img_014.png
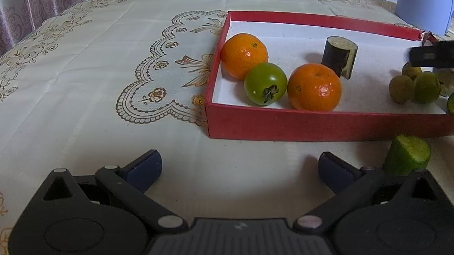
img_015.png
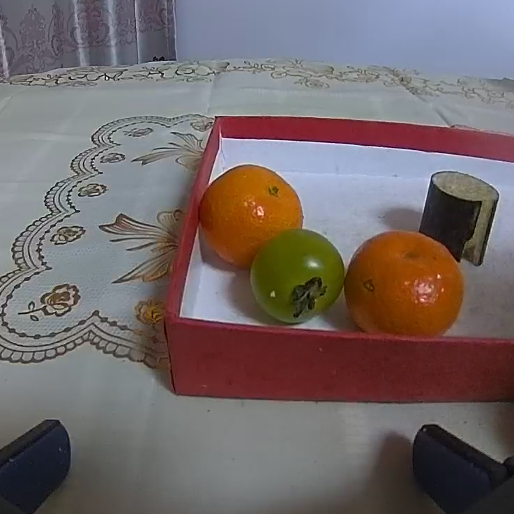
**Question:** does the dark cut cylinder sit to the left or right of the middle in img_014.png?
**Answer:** right

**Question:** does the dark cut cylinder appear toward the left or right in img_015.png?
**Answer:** right

